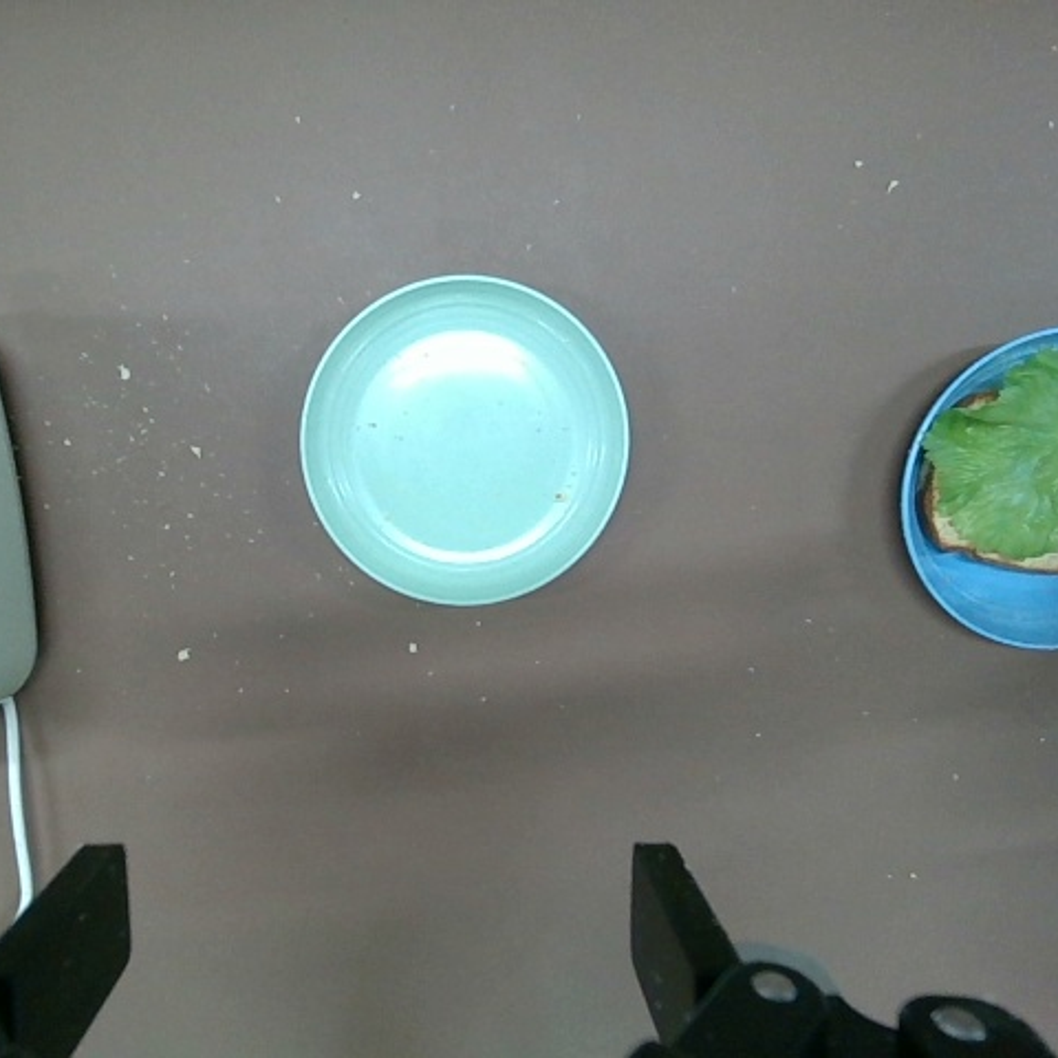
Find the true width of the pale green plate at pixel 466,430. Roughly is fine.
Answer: Approximately 8 in.
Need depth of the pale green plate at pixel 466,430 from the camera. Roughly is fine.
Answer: Depth: 21 in.
